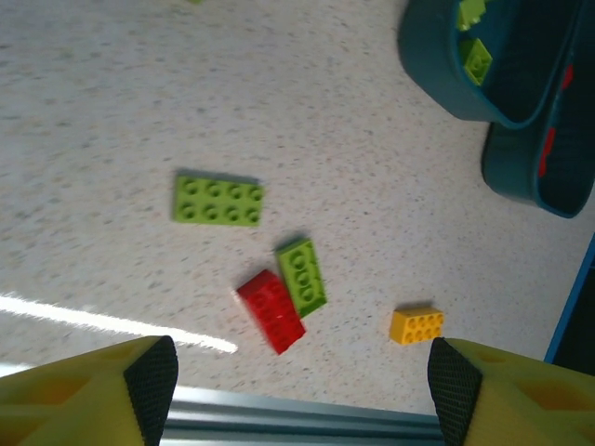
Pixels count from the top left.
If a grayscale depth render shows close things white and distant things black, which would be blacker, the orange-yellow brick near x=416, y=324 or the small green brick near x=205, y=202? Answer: the orange-yellow brick
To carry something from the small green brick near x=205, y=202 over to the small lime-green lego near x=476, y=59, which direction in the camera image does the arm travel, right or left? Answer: right
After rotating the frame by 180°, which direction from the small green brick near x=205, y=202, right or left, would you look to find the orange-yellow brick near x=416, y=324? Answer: left
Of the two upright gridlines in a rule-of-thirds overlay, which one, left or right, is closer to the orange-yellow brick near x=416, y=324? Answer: right
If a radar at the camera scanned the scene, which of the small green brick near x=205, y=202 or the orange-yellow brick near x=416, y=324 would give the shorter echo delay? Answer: the small green brick
